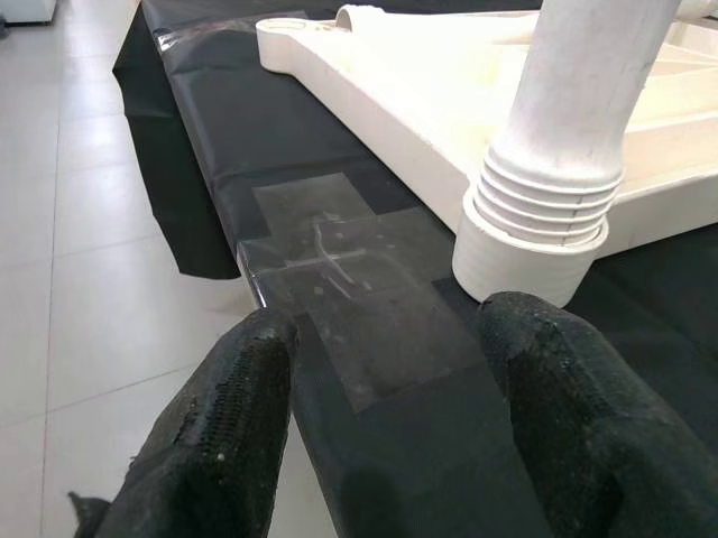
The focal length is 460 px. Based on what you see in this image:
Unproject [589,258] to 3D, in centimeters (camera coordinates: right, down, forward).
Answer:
(8.4, -0.4, 16.8)

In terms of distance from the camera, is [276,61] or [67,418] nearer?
[276,61]

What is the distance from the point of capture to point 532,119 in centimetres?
14.8

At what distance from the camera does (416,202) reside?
25.6 centimetres

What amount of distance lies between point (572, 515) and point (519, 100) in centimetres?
12.8

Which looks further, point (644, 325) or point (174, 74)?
point (174, 74)

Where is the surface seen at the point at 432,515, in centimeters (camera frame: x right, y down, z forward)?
(2.0, 7.1, 13.1)

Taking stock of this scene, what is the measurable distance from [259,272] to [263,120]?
158 millimetres

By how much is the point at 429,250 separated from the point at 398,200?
0.04 meters

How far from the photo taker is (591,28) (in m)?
0.13

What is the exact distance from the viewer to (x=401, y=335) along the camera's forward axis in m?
0.18

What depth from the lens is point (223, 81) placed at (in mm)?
367

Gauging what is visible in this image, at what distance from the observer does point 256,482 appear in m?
0.07

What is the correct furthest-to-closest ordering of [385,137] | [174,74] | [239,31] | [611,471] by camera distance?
[239,31] > [174,74] > [385,137] > [611,471]

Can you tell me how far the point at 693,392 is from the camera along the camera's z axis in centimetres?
16.7

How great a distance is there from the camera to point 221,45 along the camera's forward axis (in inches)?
16.92

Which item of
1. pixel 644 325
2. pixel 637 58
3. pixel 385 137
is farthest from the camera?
pixel 385 137

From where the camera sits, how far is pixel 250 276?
0.662ft

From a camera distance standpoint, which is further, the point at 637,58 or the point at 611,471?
the point at 637,58

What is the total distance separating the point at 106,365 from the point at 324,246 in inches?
32.89

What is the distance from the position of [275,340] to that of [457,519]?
87 mm

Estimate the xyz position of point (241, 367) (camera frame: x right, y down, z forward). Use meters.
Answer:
(-0.020, 0.016, 0.074)

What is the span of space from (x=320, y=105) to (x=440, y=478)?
0.28 meters
